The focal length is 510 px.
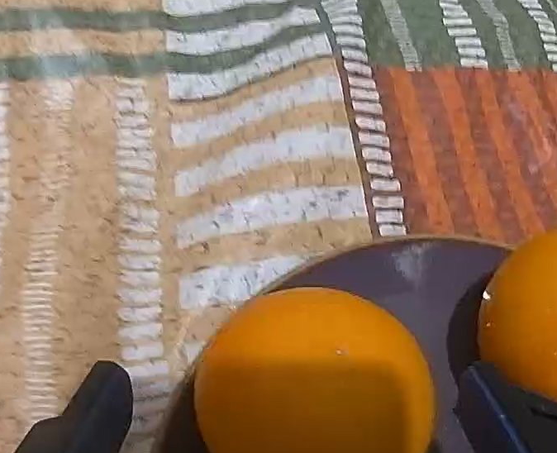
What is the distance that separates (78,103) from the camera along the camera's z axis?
0.202 m

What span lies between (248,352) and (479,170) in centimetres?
15.0

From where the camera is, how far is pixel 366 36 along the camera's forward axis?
0.748ft

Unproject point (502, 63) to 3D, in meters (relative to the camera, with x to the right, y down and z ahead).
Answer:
(0.118, -0.087, 0.240)

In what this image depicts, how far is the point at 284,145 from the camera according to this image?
0.201m

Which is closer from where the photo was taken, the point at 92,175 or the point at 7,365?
the point at 7,365

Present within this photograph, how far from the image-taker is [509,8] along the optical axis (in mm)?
259

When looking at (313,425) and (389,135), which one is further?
(389,135)

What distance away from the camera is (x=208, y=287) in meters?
0.179

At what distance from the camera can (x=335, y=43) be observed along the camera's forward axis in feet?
0.723

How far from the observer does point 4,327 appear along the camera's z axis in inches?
5.76

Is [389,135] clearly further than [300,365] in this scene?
Yes

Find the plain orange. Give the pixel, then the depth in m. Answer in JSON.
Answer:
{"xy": [313, 404], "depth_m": 0.113}

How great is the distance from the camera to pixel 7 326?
0.482ft

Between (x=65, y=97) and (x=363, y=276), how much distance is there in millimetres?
145

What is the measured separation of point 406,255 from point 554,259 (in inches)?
2.00

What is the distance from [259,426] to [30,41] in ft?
0.618

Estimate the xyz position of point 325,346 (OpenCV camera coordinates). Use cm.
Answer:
(1.1, 2.9, 12.1)
